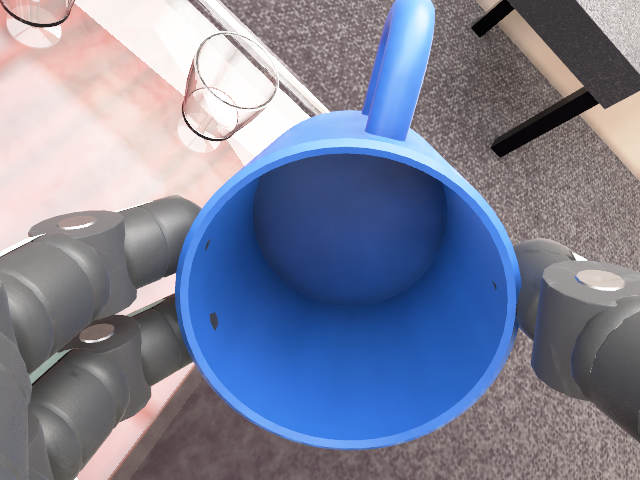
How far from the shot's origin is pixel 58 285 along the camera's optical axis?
0.106 m

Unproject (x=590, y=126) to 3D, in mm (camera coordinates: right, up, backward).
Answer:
(1294, 543, -2526)

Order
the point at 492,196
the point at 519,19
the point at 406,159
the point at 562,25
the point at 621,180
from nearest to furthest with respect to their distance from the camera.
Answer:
the point at 406,159 < the point at 562,25 < the point at 492,196 < the point at 519,19 < the point at 621,180

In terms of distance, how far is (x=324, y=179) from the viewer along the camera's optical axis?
0.208 meters

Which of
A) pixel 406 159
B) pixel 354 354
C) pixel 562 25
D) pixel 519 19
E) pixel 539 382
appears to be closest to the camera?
pixel 406 159

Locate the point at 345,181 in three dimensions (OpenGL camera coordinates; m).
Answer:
(0.010, 0.023, -0.208)

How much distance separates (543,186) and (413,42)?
2.293 m

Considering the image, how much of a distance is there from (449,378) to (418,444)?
154.2 centimetres

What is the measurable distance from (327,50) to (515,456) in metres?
1.509

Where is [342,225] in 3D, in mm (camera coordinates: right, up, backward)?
(9, 6, -214)

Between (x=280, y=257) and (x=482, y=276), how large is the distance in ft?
0.296

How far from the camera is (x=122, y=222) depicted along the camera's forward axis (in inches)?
5.01

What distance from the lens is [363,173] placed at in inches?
8.12

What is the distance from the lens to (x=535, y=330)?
0.414 ft

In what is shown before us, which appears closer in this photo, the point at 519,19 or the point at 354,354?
the point at 354,354

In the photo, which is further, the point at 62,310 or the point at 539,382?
the point at 539,382

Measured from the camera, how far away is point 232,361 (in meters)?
0.159

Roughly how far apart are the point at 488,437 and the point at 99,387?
1.789 metres

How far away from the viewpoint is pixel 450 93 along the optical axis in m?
2.104

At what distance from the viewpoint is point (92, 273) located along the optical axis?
0.115 metres

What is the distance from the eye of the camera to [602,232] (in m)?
2.327

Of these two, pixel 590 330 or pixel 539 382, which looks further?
pixel 539 382

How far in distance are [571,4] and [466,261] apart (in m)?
1.716
